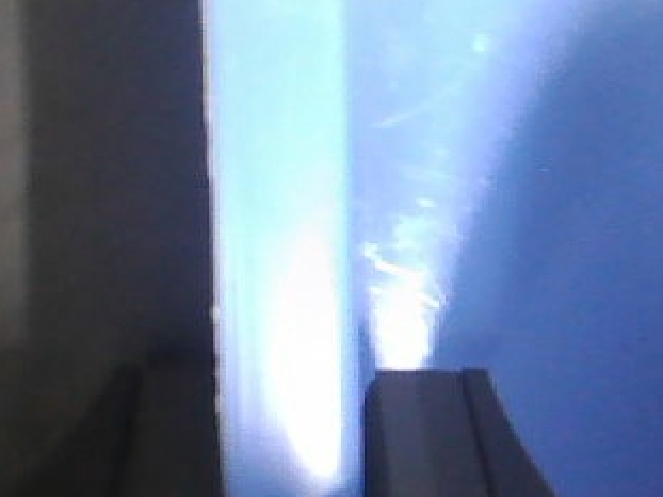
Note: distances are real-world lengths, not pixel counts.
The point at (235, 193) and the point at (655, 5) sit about 8.8 cm from each other.
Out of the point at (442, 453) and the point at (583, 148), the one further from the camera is the point at (583, 148).
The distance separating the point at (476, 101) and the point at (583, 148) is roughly 1.9 cm.
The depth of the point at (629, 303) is 15.7 cm.
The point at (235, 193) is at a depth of 9.7 cm.
